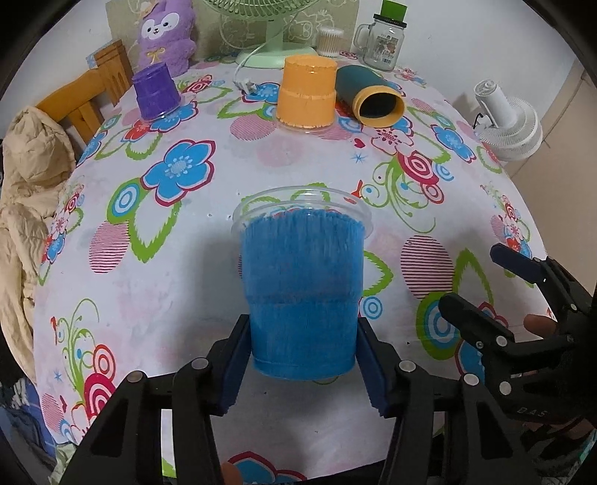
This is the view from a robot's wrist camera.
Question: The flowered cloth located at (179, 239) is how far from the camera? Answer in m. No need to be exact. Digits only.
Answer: 0.17

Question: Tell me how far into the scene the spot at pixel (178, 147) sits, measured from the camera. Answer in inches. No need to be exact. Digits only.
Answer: 8

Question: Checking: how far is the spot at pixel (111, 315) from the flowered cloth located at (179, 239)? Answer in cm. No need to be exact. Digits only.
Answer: 9

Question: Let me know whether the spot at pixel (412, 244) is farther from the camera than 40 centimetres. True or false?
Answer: False.

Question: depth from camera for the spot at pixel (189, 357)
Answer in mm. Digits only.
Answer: 134

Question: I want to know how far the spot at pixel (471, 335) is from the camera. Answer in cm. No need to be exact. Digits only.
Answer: 9

